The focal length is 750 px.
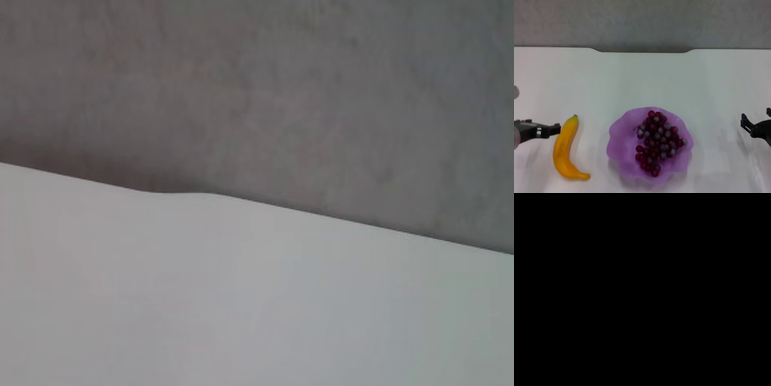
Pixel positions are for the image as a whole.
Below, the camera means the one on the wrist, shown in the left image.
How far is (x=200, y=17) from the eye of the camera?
535mm

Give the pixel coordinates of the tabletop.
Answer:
[155,347]

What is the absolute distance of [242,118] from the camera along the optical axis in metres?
0.559

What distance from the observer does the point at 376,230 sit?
552 millimetres

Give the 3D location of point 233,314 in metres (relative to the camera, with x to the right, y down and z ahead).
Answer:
(-0.014, 0.071, 0.437)

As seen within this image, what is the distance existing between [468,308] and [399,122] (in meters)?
0.139

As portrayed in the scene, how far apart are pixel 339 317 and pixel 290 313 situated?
3.1cm

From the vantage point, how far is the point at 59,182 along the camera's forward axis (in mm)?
538

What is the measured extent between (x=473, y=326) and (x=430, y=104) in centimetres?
15.7

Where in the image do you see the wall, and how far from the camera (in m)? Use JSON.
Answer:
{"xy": [278, 25], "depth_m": 0.529}

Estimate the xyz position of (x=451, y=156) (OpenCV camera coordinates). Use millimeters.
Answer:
(141, -27, 546)

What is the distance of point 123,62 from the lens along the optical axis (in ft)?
1.829

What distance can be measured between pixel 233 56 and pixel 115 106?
0.101 m

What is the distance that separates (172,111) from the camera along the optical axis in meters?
0.566

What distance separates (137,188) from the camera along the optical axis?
596 millimetres

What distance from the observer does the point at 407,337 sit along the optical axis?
1.503 feet
